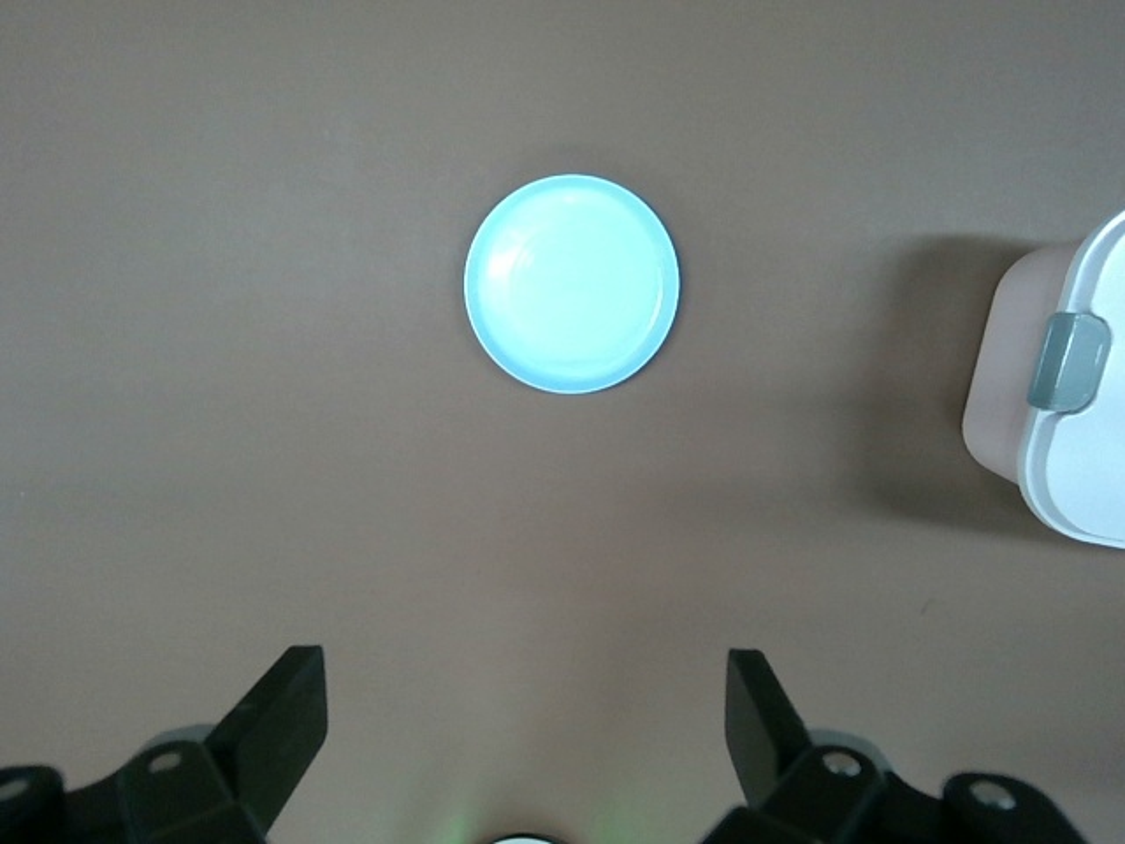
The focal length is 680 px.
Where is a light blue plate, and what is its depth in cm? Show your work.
Pixel: (572, 273)
Endpoints: (562, 175), (582, 392)
Size in pixels = √((582 - 562)² + (392 - 175)²) = 218 px
Real size ≈ 18.5 cm
Distance from the camera = focal length · real size / size in pixels = 680 · 18.5 / 218 = 57.7 cm
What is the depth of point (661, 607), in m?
0.655
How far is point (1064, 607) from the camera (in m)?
0.635
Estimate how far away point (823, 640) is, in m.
0.653
